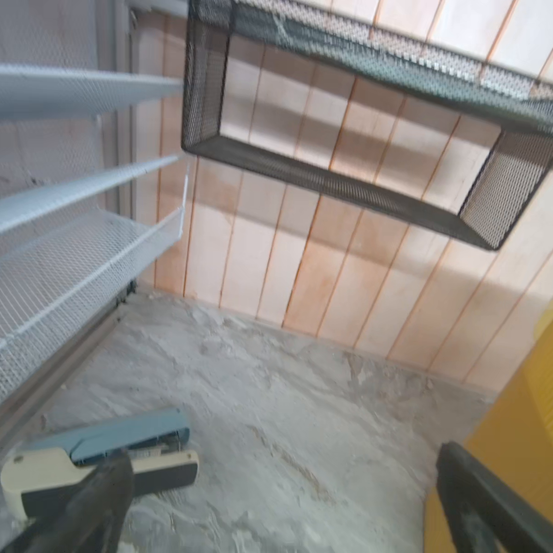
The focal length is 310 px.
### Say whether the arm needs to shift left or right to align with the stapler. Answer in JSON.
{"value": "left"}

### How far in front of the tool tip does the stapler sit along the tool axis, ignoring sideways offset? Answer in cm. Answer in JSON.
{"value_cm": 9.9}

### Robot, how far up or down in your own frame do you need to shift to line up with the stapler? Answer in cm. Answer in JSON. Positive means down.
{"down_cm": 15.2}

